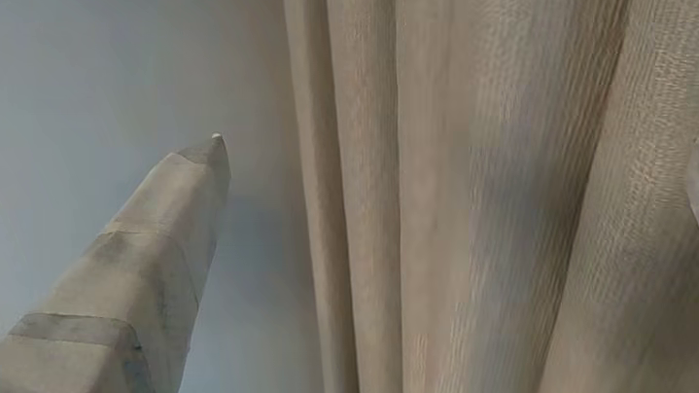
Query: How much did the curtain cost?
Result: I can't tell what the curtain cost from a photo.
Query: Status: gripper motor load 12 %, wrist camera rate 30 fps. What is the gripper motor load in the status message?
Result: The gripper motor load is 12 %.
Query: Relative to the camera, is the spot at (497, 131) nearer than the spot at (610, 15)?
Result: no
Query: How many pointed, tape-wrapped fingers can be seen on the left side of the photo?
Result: There is one pointed, wrapped finger on the left side.
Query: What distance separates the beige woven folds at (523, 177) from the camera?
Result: 17.4cm
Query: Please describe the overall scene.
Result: A beige textured curtain hangs in long folds across the right side of the view. A plain blue-grey surface, probably a wall, is behind it, and a pale wrapped finger with a pointed tip reaches in from the lower left.
